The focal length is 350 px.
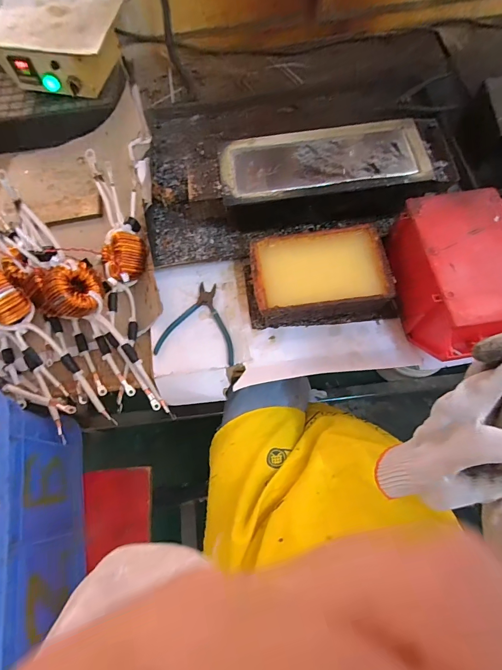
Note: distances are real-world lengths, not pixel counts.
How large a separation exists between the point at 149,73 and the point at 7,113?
0.318 m

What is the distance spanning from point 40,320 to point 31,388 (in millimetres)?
114

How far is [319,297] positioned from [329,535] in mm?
312

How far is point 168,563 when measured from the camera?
15.1 cm

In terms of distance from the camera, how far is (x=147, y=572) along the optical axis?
0.142m

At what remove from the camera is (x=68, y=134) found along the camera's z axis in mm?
733

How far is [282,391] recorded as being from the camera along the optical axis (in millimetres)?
567

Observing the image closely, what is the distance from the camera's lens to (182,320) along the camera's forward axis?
1.891 ft

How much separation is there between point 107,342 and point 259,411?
267 mm

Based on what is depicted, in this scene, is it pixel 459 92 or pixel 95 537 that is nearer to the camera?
pixel 95 537

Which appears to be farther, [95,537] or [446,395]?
[95,537]

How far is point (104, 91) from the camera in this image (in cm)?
72.0

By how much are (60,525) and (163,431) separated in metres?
0.687

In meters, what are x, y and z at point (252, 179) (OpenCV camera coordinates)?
(0.003, -0.253, 0.572)

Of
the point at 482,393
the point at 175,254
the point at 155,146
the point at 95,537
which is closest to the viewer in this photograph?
the point at 482,393

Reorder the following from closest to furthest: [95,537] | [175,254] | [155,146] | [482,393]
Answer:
1. [482,393]
2. [95,537]
3. [175,254]
4. [155,146]

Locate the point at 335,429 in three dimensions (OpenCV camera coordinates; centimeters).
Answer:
(12.4, 13.9, 51.3)

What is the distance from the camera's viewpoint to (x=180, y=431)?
1.196 m

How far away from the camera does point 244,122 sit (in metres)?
0.725

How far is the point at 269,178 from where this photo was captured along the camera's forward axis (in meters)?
0.577

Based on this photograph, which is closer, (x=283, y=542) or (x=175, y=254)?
(x=283, y=542)

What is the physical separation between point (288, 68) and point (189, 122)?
0.915 feet

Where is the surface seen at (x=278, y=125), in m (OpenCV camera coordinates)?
(0.056, -0.430, 0.720)
